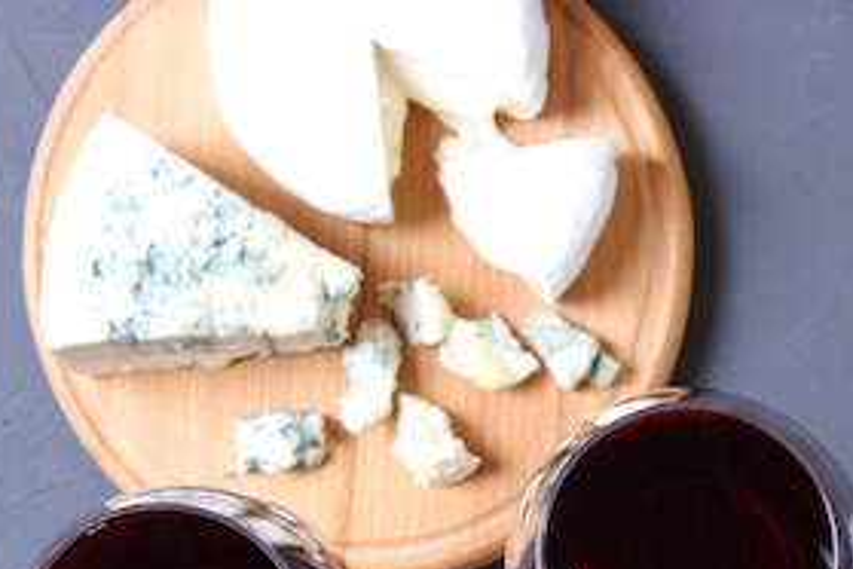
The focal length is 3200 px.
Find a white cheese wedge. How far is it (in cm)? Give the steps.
Position in the image: (178, 267)
Edge pixels: (47, 227), (350, 319)
Span in pixels = √((350 - 47)² + (319 - 227)²) = 317 px
True span ≈ 8.7 cm
Depth = focal length · true span / span in pixels = 3200 · 8.7 / 317 = 87.8 cm
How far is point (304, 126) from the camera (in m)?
0.882
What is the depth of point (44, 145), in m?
0.899
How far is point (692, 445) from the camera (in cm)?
78.4
